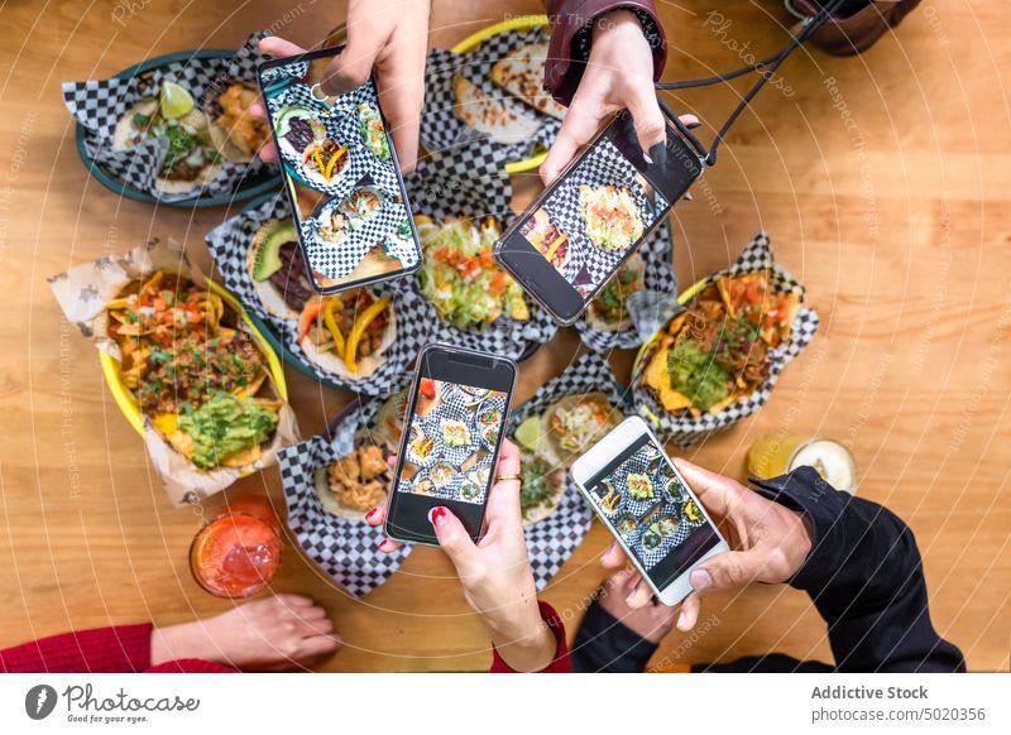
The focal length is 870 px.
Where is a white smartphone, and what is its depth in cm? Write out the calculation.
Location: (647, 507)
Edges: (607, 436), (690, 590)
Apparent span = sqrt((690 - 607)^2 + (590 - 436)^2) = 175 px
Real span: about 13.1 cm
Depth = focal length * real span / apparent span = 870 * 13.1 / 175 = 65.1 cm
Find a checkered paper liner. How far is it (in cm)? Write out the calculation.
Location: (571, 501)
Edges: (544, 587), (584, 355)
Apparent span = sqrt((584 - 544)^2 + (587 - 355)^2) = 235 px
Real span: about 19.0 cm
Depth = focal length * real span / apparent span = 870 * 19.0 / 235 = 70.3 cm
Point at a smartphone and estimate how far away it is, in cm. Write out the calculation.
Location: (339, 176)
Edges: (296, 57), (374, 282)
Apparent span = sqrt((374 - 296)^2 + (282 - 57)^2) = 238 px
Real span: about 17.4 cm
Depth = focal length * real span / apparent span = 870 * 17.4 / 238 = 63.6 cm
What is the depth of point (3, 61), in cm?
67.6
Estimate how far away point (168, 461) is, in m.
0.649
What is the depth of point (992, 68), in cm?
76.2
